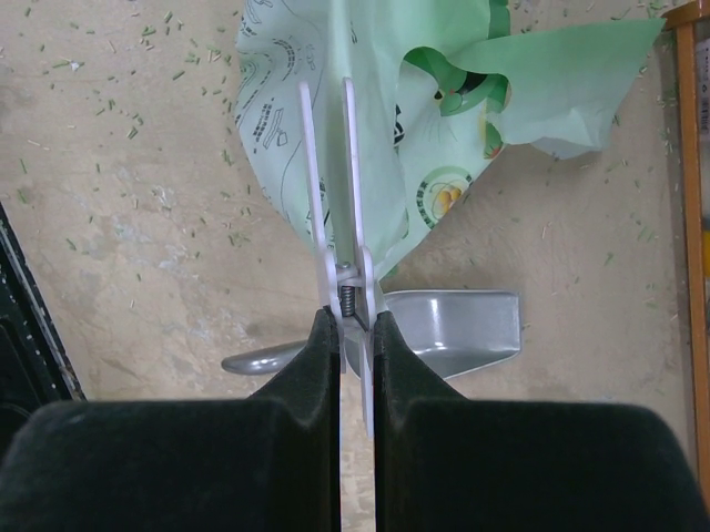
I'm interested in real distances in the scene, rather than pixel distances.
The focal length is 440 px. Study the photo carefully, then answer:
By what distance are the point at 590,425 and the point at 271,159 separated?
0.225m

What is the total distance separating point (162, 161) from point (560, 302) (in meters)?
0.343

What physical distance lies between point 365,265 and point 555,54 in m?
0.197

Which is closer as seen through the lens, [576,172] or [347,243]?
[347,243]

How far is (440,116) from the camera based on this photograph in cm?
24.9

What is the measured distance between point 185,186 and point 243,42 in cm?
13.6

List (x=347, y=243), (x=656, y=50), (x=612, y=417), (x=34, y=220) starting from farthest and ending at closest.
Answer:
(x=34, y=220) → (x=656, y=50) → (x=347, y=243) → (x=612, y=417)

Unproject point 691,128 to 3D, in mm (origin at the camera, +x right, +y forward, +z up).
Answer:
(235, 307, 103)

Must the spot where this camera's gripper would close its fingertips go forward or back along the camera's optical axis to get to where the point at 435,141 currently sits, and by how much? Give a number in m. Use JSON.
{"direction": "forward", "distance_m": 0.102}

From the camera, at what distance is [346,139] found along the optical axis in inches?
5.79

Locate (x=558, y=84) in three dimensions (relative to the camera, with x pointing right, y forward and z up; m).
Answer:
(0.117, 0.259, 0.112)

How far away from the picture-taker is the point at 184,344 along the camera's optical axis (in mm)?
374

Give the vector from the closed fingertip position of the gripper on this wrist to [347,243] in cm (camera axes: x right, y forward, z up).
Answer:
(-0.4, 0.6, 2.6)

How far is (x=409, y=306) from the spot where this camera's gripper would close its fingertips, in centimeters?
21.3

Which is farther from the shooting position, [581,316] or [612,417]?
[581,316]

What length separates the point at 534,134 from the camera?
26.5 centimetres

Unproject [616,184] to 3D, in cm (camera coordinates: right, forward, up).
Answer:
(20.1, 34.2, 6.9)

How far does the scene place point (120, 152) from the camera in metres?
0.336

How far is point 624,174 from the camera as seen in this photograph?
34.0 centimetres

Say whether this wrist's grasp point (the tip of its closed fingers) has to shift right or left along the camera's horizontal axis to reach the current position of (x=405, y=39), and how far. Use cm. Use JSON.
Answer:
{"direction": "right", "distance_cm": 2.0}

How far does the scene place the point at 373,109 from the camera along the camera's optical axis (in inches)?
6.94

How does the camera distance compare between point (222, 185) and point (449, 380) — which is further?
point (449, 380)

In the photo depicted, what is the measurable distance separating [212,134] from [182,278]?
0.119 metres

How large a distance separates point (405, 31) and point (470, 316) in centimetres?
22.2

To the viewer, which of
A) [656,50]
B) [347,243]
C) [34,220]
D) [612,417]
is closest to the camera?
[612,417]

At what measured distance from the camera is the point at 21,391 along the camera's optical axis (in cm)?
37.2

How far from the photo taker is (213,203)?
0.346m
